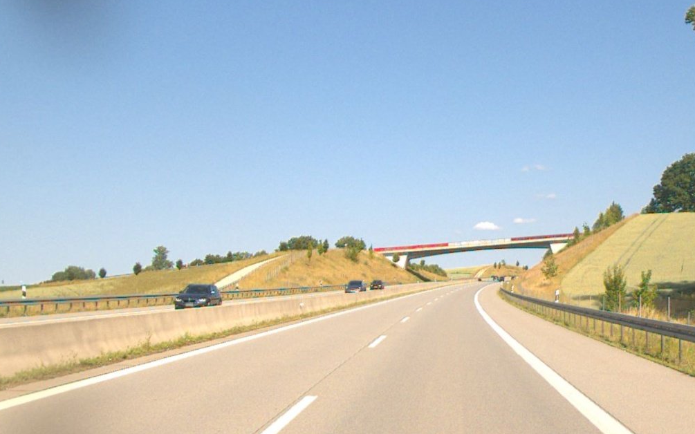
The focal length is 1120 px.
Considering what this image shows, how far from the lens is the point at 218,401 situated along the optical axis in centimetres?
1475

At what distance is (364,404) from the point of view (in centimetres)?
1430

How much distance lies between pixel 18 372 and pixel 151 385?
7.04 ft

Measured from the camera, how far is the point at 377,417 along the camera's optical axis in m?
12.8

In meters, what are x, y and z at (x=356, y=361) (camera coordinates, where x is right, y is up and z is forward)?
(0.17, -2.72, 21.97)

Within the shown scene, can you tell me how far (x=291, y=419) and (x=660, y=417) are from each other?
432 cm

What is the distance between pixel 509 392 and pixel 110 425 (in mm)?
6044

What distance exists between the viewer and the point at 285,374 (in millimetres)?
18820

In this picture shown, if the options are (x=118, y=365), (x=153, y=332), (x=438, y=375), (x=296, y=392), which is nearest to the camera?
(x=296, y=392)

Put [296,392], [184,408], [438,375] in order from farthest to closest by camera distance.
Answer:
1. [438,375]
2. [296,392]
3. [184,408]

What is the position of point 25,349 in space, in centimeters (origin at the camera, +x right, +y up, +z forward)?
(-500, -199, 1804)

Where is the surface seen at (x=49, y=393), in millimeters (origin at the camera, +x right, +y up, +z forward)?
(-4050, -2316, 15679)

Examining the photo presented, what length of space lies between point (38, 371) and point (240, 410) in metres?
5.34

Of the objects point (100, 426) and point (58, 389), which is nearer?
point (100, 426)

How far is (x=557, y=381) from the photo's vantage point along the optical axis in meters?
17.8

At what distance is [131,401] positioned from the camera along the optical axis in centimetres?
1457

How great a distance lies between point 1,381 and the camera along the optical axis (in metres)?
16.2

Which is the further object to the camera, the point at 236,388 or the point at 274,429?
the point at 236,388

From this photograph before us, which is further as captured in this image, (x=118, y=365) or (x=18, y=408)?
(x=118, y=365)

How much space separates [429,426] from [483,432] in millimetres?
731

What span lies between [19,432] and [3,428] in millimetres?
367

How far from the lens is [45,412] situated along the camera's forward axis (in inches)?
527

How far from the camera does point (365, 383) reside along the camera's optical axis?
684 inches
